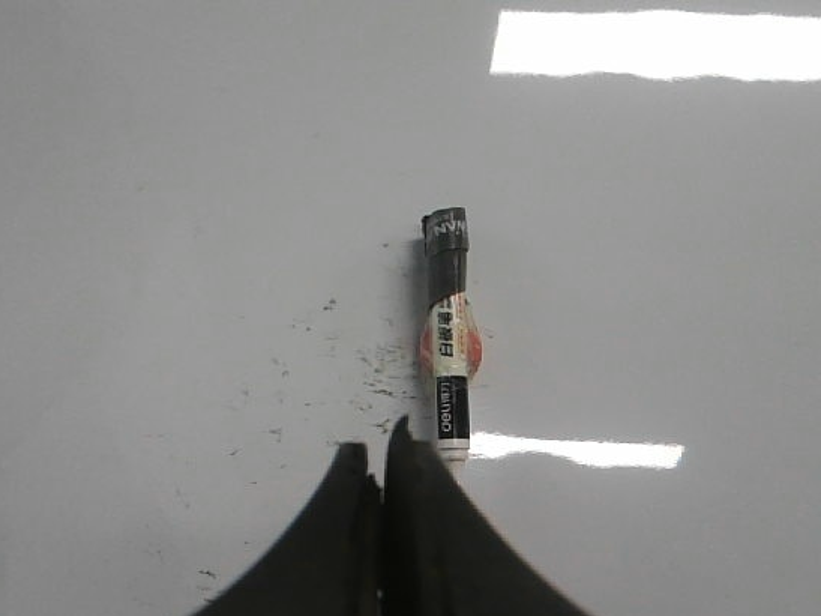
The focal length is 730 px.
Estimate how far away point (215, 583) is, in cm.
33.2
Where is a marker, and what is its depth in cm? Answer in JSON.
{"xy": [449, 346], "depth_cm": 33.0}
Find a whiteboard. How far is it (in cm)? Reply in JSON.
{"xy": [135, 226], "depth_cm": 37.1}
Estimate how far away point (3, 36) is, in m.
0.400
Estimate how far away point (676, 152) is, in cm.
37.9
